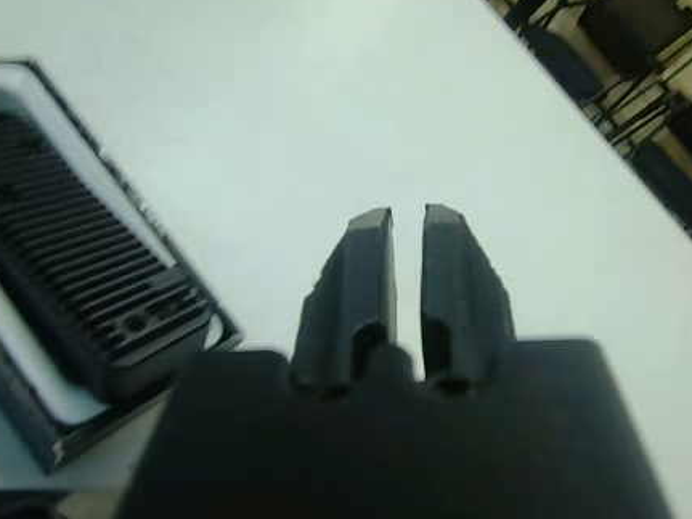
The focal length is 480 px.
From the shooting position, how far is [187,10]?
0.788 ft

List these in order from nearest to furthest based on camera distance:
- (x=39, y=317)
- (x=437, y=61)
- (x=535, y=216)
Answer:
(x=39, y=317)
(x=535, y=216)
(x=437, y=61)

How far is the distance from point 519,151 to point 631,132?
2369mm

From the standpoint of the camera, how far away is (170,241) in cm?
14.0

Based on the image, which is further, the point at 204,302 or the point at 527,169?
the point at 527,169

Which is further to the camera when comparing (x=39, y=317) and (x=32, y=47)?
(x=32, y=47)

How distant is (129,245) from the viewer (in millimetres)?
133

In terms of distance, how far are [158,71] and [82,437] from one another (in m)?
0.155

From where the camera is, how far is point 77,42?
0.193m

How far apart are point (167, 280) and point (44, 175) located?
0.042 meters

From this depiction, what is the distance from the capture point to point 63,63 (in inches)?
7.28

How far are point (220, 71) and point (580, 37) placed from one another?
2.654 metres

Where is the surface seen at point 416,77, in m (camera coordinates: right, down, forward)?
(0.052, -0.133, 0.341)

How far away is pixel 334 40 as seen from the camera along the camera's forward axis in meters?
0.303

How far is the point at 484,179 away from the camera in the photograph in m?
0.311

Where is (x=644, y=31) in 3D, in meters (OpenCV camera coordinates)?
(1.451, -1.114, 2.118)

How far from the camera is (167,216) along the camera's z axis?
6.79 inches

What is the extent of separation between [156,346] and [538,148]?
1.213 ft

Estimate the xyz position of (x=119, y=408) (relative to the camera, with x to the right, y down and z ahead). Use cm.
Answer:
(-5.0, 3.3, 11.4)

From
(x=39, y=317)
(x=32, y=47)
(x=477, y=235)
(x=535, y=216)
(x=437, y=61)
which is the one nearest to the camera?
(x=39, y=317)

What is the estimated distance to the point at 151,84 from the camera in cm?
20.2

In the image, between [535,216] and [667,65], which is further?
[667,65]
